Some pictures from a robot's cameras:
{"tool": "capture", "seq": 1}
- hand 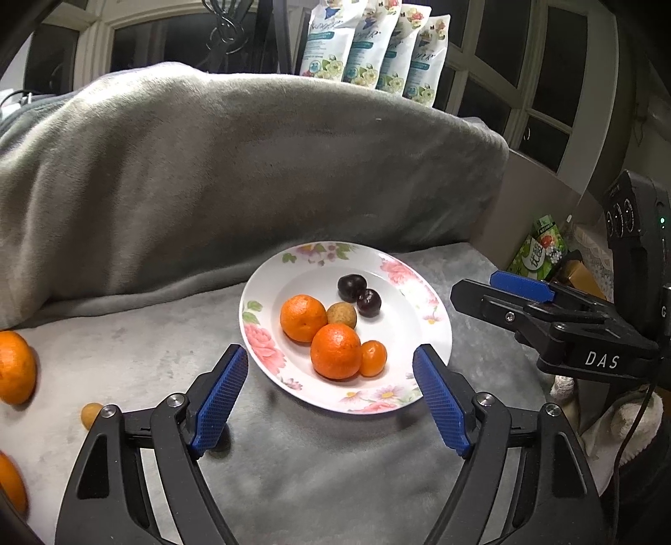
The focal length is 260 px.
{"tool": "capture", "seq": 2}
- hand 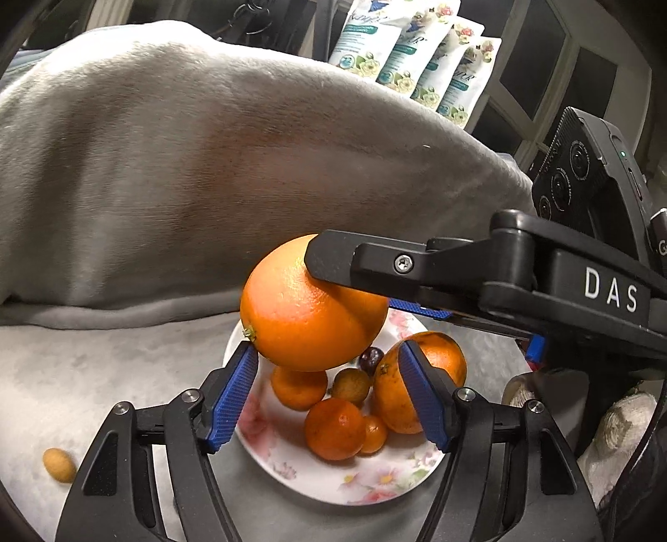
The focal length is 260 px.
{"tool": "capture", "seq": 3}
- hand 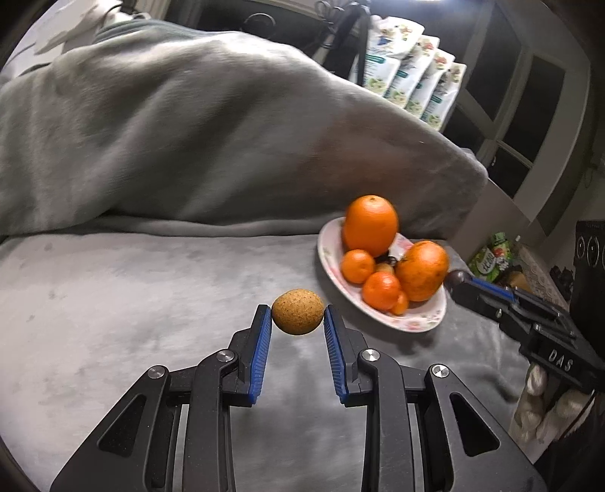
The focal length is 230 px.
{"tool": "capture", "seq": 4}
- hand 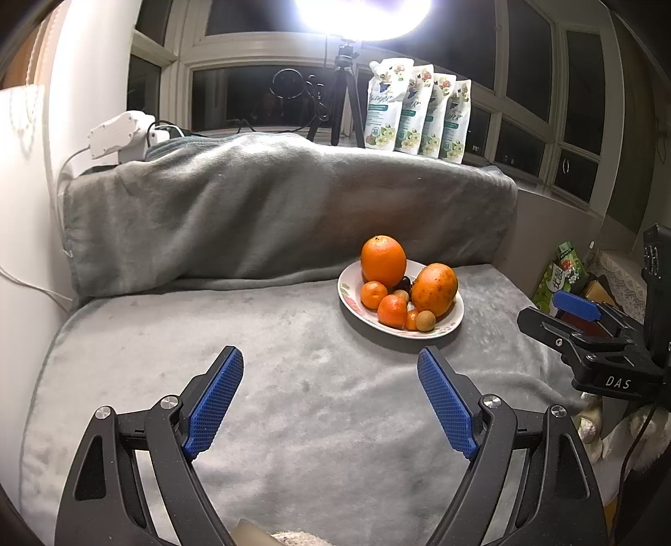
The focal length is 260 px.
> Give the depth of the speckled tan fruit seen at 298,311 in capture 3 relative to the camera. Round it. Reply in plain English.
The speckled tan fruit seen at 298,311 in capture 3 is at a depth of 0.11 m.
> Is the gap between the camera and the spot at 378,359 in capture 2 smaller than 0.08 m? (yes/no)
No.
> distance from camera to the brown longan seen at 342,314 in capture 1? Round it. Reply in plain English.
The brown longan seen at 342,314 in capture 1 sits 0.20 m from the camera.
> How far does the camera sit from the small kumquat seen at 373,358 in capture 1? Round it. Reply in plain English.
Seen from the camera, the small kumquat seen at 373,358 in capture 1 lies at a depth of 0.18 m.
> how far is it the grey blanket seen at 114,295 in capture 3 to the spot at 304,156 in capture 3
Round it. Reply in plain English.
From the grey blanket seen at 114,295 in capture 3 to the spot at 304,156 in capture 3 it is 0.22 m.
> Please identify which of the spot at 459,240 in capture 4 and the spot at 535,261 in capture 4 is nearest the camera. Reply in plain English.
In the depth comparison of the spot at 459,240 in capture 4 and the spot at 535,261 in capture 4, the closer one is the spot at 459,240 in capture 4.
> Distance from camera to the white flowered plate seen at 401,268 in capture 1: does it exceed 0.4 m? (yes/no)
No.
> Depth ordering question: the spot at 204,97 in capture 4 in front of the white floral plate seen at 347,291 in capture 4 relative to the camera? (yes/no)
No.
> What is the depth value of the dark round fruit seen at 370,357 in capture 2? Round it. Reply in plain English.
The depth at the dark round fruit seen at 370,357 in capture 2 is 0.19 m.
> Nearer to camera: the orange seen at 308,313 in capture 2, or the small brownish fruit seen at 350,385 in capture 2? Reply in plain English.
Of the two, the orange seen at 308,313 in capture 2 and the small brownish fruit seen at 350,385 in capture 2, the one nearest the camera is the orange.
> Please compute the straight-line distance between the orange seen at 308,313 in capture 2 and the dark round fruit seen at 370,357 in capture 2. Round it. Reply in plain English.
The distance from the orange seen at 308,313 in capture 2 to the dark round fruit seen at 370,357 in capture 2 is 0.12 m.
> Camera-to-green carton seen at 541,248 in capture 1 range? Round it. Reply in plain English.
The image puts the green carton seen at 541,248 in capture 1 at a depth of 0.52 m.
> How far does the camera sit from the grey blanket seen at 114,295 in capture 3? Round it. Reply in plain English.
The grey blanket seen at 114,295 in capture 3 sits 0.15 m from the camera.
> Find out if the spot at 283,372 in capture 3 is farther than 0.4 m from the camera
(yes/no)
No.
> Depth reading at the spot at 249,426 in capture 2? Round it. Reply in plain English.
The depth at the spot at 249,426 in capture 2 is 0.12 m.
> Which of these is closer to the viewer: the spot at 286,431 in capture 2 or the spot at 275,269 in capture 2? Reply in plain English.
In the depth comparison of the spot at 286,431 in capture 2 and the spot at 275,269 in capture 2, the closer one is the spot at 275,269 in capture 2.
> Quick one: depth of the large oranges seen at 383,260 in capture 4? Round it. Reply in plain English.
The camera's distance to the large oranges seen at 383,260 in capture 4 comes out to 0.33 m.
